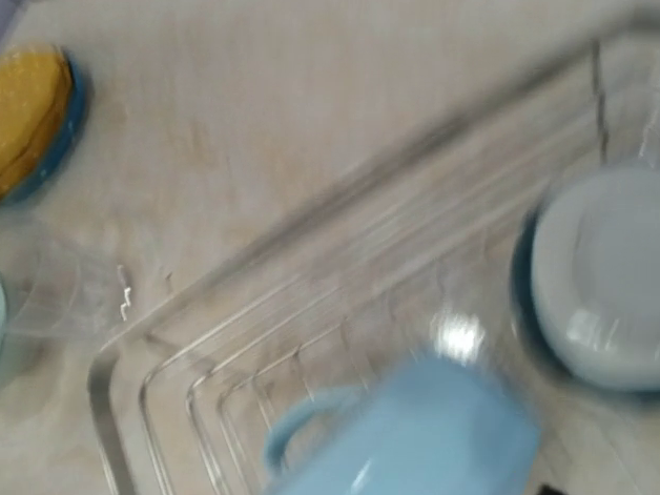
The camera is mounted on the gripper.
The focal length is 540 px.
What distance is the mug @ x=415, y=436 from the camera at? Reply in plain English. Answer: Somewhere near 178 mm.
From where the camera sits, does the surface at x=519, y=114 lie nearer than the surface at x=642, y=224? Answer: Nope.
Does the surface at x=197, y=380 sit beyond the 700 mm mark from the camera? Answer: Nope.
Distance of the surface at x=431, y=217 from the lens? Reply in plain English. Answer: Somewhere near 310 mm.
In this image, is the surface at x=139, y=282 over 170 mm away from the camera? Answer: Yep.
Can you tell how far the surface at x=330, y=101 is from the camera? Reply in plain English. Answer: Looks like 368 mm.
